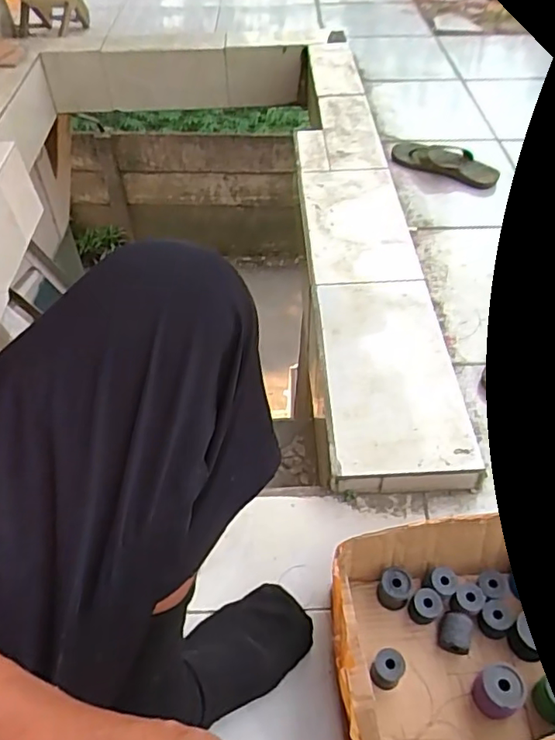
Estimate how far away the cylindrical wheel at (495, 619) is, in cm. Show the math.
Edges: (495, 599), (495, 639)
Actual size ≈ 4.7 cm
Apparent size = 639 - 599 = 40 px
Focal length ≈ 570 px
Depth = focal length × actual size / apparent size = 570 × 4.7 / 40 = 67.0 cm
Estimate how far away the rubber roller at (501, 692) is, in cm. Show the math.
Edges: (498, 663), (498, 720)
Actual size ≈ 6.0 cm
Apparent size = 720 - 663 = 57 px
Depth = focal length × actual size / apparent size = 570 × 6.0 / 57 = 60.0 cm
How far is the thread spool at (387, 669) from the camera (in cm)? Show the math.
Edges: (387, 648), (387, 690)
Actual size ≈ 4.7 cm
Apparent size = 690 - 648 = 42 px
Depth = focal length × actual size / apparent size = 570 × 4.7 / 42 = 63.8 cm
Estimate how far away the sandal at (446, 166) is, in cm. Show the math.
Edges: (393, 145), (499, 177)
Actual size ≈ 27.2 cm
Apparent size = √((499 - 393)² + (177 - 145)²) = 111 px
Depth = focal length × actual size / apparent size = 570 × 27.2 / 111 = 139.7 cm
